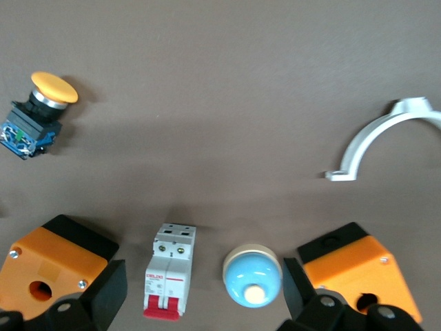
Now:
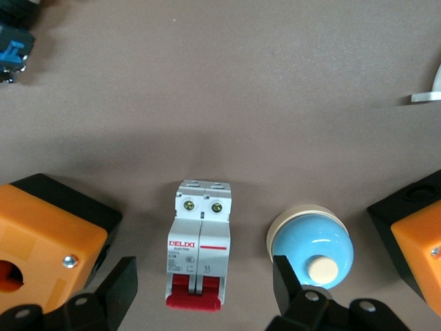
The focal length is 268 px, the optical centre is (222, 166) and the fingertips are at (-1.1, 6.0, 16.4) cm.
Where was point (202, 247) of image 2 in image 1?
[168, 279]
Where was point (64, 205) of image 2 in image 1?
[78, 241]
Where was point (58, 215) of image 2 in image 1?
[74, 250]
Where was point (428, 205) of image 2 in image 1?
[330, 252]
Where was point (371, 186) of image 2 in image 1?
[299, 233]
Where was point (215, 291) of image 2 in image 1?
[175, 307]
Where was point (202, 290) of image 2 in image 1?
[167, 306]
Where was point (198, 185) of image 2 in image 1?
[171, 231]
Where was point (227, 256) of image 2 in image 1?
[184, 284]
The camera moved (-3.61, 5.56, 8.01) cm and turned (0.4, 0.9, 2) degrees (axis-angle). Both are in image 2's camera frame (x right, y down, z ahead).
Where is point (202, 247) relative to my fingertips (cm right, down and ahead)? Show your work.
Same point in image 1: (168, 279)
Lens distortion: small
With the camera's turn undone = (168, 279) rotated by (-0.4, -0.9, -2) degrees = (167, 283)
Parallax in y = 283 - 247 = 36 px
Pixels from centre = 283 - 166 = 117 px
Depth = (focal length * move down - pixels from centre * move ahead) / parallax = (268 * 5.56 - 117 * 8.01) / 36 = (1490.08 - 937.17) / 36 = 552.91 / 36 = 15.4 cm
Right of the camera = (x - centre x) * depth / focal length = (202 - 222) * 15.4 / 268 = -1.1 cm
Down from the camera = (y - centre y) * depth / focal length = (247 - 166) * 15.4 / 268 = 4.7 cm
Offset = (right, down, depth) - fingertips = (-1.1, 4.7, 15.4) - (-1.1, 6.0, 16.4) = (0.0, -1.3, -1.0) cm
Would the fingertips close on that exact spot? maybe
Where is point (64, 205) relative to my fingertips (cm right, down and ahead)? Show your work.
Same point in image 1: (78, 241)
Lens distortion: small
With the camera's turn undone = (78, 241) rotated by (-0.4, -0.9, -2) degrees = (75, 249)
Parallax in y = 249 - 205 = 44 px
Pixels from centre = 249 - 166 = 83 px
Depth = (focal length * move down - pixels from centre * move ahead) / parallax = (268 * 5.56 - 83 * 8.01) / 44 = (1490.08 - 664.83) / 44 = 825.25 / 44 = 18.8 cm
Right of the camera = (x - centre x) * depth / focal length = (64 - 222) * 18.8 / 268 = -11.1 cm
Down from the camera = (y - centre y) * depth / focal length = (205 - 166) * 18.8 / 268 = 2.7 cm
Offset = (right, down, depth) - fingertips = (-11.1, 2.7, 18.8) - (-1.1, 6.0, 16.4) = (-10.0, -3.3, 2.4) cm
Would the fingertips close on that exact spot? no
